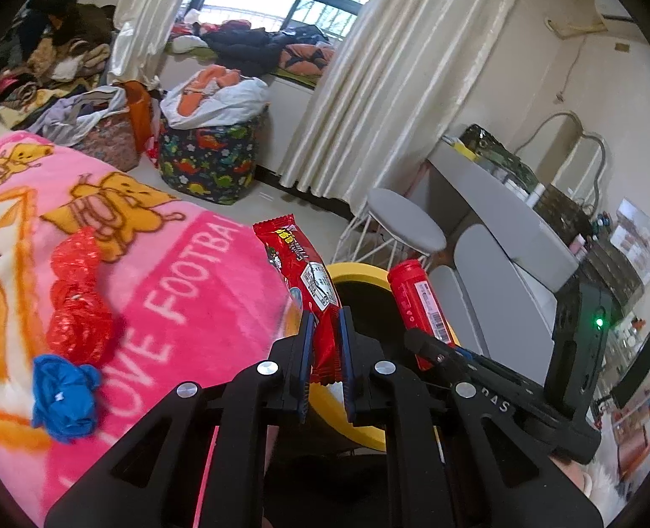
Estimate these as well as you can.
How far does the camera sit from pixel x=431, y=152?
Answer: It's about 1.229 m away.
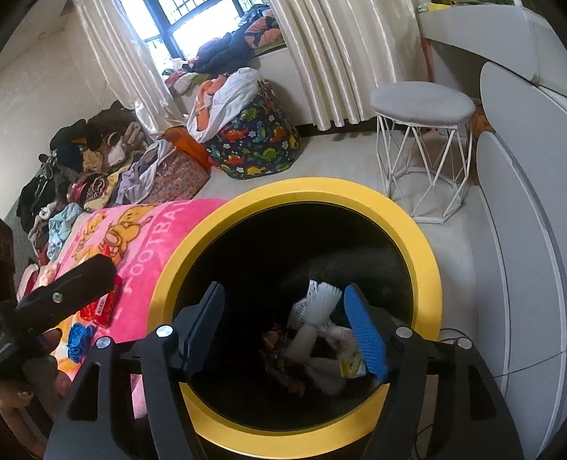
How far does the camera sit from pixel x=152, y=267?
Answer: It's about 0.298 m away.
